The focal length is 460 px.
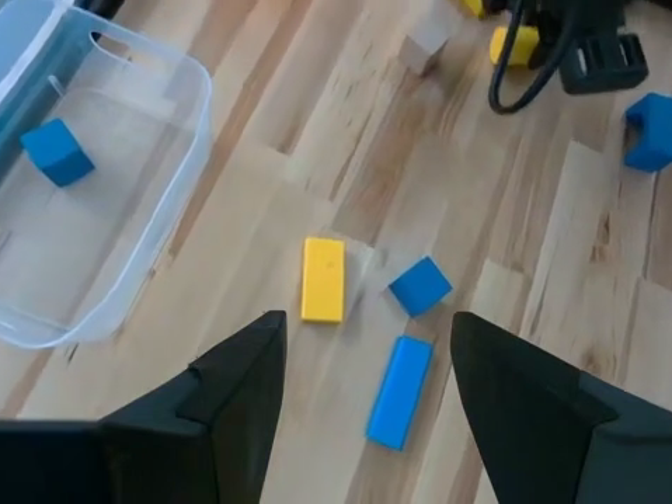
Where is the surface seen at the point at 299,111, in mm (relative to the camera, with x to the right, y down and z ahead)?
(-30, -117, 381)

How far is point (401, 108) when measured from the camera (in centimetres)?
39.6

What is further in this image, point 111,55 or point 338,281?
point 111,55

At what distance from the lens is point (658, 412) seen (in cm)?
6.3

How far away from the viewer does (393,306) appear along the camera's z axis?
13.72 inches

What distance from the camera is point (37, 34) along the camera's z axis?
304mm

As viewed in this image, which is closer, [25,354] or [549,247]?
[25,354]

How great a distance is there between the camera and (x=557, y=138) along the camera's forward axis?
1.356ft

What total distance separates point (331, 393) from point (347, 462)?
0.156 feet

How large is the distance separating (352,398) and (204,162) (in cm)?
20.7

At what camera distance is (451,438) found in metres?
0.33

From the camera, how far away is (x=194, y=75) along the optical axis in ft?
1.23

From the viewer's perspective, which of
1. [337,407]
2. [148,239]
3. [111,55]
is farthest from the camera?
[111,55]

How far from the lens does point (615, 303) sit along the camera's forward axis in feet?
1.24

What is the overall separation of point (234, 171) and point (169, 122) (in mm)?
66

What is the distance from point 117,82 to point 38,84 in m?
0.06

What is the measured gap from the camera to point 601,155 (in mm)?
415

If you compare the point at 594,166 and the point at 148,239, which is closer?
the point at 148,239

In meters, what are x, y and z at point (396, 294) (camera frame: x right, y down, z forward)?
(0.045, 0.032, 0.343)

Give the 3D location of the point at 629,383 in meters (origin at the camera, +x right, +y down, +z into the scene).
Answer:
(0.236, 0.106, 0.361)

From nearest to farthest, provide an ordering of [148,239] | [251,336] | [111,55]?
[251,336] → [148,239] → [111,55]

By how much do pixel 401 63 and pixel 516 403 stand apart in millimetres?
386

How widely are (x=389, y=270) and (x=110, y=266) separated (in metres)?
0.21
